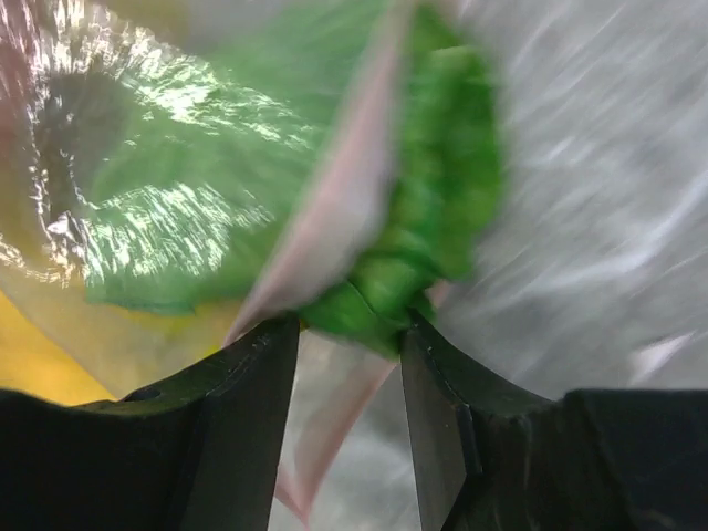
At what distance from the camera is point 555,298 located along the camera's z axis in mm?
183

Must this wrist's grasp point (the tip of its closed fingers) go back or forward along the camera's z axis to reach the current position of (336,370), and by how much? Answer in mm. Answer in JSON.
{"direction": "forward", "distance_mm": 54}

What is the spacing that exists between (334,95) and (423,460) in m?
0.128

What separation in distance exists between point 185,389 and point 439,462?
0.046 meters

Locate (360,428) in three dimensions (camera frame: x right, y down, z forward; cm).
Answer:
(-0.1, 7.6, 20.1)

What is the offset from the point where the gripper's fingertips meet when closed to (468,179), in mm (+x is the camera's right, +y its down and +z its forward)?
(44, -49, 7)

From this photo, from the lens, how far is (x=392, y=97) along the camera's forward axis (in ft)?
0.471

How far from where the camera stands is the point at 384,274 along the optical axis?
0.140m

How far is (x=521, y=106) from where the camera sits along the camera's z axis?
7.40 inches

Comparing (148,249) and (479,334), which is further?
(479,334)

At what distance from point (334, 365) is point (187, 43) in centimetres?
17.8

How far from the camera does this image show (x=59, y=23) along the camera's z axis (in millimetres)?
225

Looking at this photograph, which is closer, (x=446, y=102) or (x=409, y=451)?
(x=446, y=102)

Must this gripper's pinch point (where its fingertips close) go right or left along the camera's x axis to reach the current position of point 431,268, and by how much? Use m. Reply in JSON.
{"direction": "right", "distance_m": 0.028}

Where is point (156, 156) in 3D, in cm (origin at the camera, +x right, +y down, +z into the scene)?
(-8.5, -4.4, 17.9)

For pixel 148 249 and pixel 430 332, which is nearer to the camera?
pixel 430 332

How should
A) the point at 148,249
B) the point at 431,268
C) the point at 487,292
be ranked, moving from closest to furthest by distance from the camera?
the point at 431,268 < the point at 148,249 < the point at 487,292

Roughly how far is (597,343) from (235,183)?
159mm

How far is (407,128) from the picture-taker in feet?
0.471

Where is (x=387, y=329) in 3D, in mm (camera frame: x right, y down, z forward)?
(8, 22, 145)

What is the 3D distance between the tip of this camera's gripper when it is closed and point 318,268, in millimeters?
22

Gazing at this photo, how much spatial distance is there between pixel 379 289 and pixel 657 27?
16.1cm

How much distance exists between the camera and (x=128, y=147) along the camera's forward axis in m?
0.188

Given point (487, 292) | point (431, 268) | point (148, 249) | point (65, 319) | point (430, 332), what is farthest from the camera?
point (65, 319)

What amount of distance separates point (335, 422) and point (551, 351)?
102 millimetres

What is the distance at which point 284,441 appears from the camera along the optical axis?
0.684 ft

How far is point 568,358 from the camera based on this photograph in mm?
182
